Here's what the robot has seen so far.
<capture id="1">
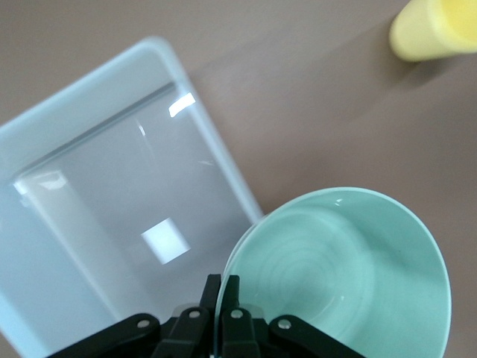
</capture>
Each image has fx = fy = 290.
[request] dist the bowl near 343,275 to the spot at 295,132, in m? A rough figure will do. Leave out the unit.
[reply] 0.17
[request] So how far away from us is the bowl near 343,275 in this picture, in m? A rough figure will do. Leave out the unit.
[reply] 0.19
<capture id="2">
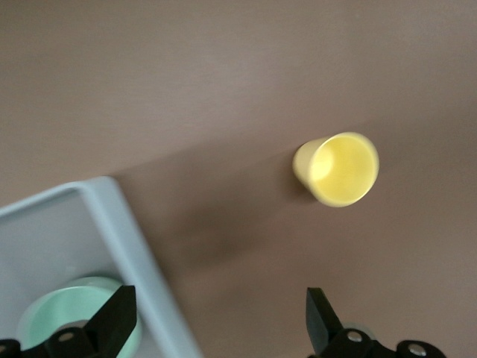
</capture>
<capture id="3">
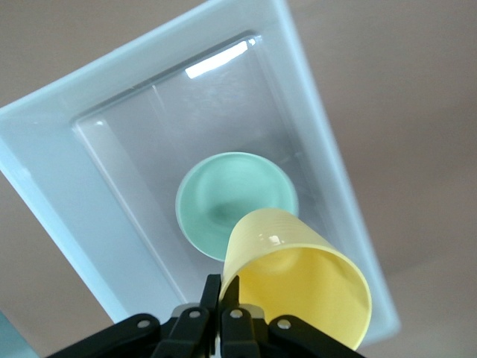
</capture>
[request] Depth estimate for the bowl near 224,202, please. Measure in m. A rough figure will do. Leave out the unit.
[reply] 0.33
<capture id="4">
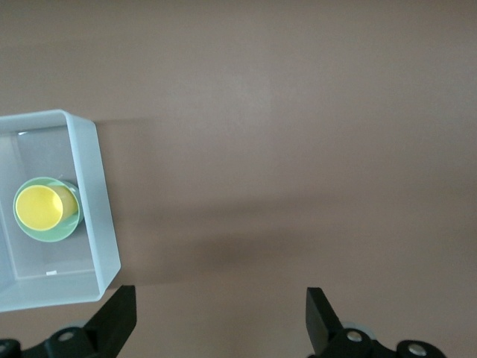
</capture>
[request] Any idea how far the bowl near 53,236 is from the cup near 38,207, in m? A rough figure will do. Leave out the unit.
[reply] 0.06
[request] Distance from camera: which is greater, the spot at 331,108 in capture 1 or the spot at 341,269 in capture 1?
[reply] spot at 331,108 in capture 1
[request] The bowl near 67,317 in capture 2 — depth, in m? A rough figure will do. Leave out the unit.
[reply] 0.36
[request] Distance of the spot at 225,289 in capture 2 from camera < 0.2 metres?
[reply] no
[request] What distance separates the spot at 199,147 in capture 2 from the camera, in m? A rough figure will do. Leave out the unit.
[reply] 0.36
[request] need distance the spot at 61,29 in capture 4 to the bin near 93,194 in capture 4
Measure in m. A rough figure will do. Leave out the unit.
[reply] 0.31
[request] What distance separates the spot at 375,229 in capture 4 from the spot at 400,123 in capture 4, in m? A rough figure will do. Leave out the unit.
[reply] 0.22
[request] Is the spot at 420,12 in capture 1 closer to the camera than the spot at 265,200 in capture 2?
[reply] yes
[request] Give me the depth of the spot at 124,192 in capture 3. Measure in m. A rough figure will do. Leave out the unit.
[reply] 0.33
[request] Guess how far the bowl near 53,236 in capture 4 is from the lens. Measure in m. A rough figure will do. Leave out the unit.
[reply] 0.50
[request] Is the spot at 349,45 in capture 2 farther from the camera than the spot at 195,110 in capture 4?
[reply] no
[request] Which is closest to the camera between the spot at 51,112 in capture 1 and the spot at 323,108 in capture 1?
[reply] spot at 51,112 in capture 1
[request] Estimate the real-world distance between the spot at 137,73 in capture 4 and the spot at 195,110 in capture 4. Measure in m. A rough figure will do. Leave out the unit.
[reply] 0.13
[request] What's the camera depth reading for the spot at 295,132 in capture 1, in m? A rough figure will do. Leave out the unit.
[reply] 0.32
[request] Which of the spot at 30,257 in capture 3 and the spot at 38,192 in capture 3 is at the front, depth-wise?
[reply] spot at 38,192 in capture 3
